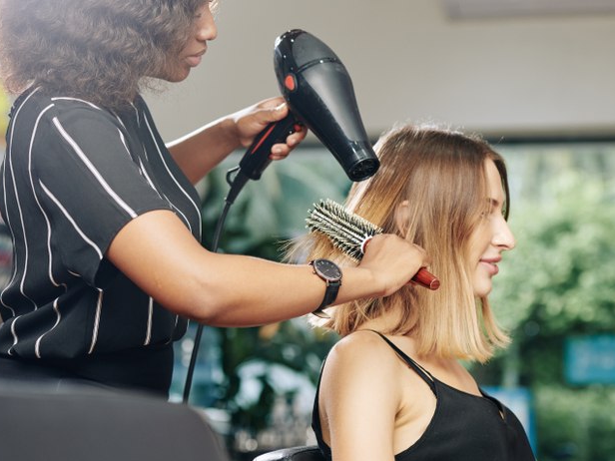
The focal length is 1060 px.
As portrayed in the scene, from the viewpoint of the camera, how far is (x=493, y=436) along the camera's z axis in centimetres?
135

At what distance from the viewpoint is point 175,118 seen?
5191mm

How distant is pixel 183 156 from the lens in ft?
5.60

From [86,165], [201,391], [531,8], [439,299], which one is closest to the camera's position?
[86,165]

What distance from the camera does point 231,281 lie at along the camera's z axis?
1088 mm

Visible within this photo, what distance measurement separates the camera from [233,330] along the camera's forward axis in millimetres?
4754

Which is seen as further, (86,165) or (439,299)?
(439,299)

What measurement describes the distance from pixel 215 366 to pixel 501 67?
2.21 meters

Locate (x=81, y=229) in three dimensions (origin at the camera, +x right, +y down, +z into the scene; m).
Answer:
(-0.24, 0.00, 1.15)

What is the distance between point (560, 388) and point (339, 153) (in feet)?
14.3

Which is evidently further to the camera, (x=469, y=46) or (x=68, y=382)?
(x=469, y=46)

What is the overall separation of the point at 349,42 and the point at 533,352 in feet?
6.12

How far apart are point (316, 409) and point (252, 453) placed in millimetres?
3250

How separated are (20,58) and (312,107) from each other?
1.19 feet

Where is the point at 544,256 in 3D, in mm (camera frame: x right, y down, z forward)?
(1252, 140, 5541)

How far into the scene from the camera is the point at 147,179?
119 centimetres

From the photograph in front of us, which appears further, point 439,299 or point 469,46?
point 469,46

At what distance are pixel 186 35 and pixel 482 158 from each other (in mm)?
441

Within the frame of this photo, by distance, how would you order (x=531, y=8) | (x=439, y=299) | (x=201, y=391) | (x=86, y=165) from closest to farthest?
(x=86, y=165)
(x=439, y=299)
(x=531, y=8)
(x=201, y=391)

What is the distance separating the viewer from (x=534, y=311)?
548 centimetres

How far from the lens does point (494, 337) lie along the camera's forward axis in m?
1.52

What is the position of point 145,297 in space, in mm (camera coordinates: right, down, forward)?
(-195, 81, 1292)

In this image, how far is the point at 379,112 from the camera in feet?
16.3
